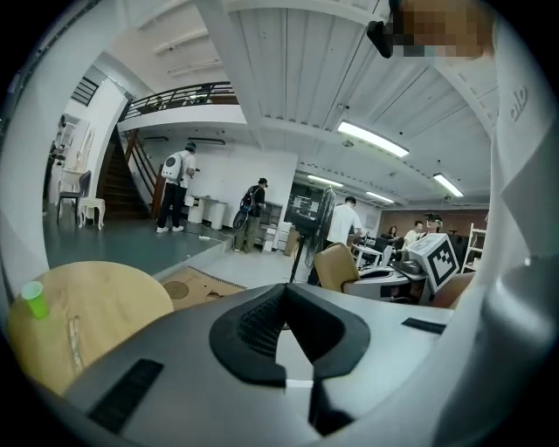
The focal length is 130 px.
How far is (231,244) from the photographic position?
9.946 ft

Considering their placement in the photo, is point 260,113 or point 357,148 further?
point 357,148

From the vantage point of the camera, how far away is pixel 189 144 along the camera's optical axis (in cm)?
206.4

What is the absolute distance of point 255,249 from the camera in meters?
3.55

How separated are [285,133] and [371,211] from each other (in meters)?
4.49

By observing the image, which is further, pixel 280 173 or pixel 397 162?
pixel 280 173

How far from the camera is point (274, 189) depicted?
3.76m

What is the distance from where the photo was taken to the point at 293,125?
2.31 m

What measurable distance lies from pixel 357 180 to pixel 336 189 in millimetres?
872

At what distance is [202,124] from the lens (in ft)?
7.81

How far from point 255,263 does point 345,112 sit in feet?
10.71

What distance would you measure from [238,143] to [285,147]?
55.37 inches

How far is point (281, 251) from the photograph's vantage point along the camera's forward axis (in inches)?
153.94

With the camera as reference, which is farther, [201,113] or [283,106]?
[201,113]

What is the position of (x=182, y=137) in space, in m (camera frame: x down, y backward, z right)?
(-2.622, -3.134, -3.124)

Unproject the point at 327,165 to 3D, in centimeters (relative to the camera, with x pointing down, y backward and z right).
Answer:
(-180.4, -397.5, 148.5)

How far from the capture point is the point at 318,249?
120.7cm

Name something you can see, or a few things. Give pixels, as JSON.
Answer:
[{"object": "container", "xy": [336, 267]}, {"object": "table", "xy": [95, 313]}]
